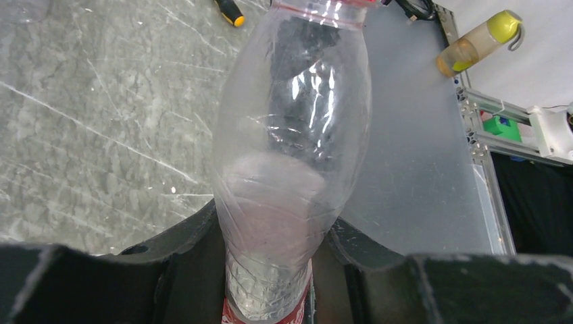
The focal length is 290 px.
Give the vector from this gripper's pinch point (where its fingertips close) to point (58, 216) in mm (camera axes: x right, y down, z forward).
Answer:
(-253, 42, 179)

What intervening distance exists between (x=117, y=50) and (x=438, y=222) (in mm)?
629

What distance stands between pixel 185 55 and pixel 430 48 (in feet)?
2.06

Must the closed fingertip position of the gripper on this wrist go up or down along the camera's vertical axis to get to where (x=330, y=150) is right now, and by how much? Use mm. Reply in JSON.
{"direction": "up", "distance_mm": 22}

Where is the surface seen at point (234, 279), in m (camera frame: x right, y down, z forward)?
(-0.019, 0.042, 0.107)

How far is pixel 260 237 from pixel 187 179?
0.33m

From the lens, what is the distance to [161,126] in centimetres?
40.9

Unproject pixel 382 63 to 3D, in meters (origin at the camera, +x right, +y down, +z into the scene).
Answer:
(0.217, -0.225, 0.653)

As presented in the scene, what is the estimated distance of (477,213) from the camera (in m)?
0.63

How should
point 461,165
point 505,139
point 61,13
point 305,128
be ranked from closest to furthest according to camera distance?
point 305,128
point 61,13
point 461,165
point 505,139

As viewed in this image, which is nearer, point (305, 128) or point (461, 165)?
point (305, 128)

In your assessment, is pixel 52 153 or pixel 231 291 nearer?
pixel 231 291

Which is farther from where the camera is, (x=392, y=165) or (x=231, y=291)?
(x=392, y=165)

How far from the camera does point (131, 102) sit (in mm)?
401

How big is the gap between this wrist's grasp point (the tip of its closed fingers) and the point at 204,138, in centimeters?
30.7

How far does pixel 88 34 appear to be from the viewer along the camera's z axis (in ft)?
1.33

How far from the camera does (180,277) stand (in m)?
0.06

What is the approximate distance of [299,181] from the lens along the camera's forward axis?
86 mm

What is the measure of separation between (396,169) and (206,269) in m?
0.54

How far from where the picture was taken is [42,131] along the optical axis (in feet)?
1.14

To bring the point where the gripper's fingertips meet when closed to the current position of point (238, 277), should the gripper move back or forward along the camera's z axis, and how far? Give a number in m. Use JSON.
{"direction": "back", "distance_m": 0.045}

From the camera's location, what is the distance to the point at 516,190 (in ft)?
2.55

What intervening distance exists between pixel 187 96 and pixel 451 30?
0.78 metres

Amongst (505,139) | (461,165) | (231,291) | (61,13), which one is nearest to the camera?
(231,291)

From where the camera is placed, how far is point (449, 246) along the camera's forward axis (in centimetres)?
56.5

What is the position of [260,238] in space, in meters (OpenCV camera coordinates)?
(-0.008, 0.024, 0.093)

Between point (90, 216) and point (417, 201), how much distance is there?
0.54 meters
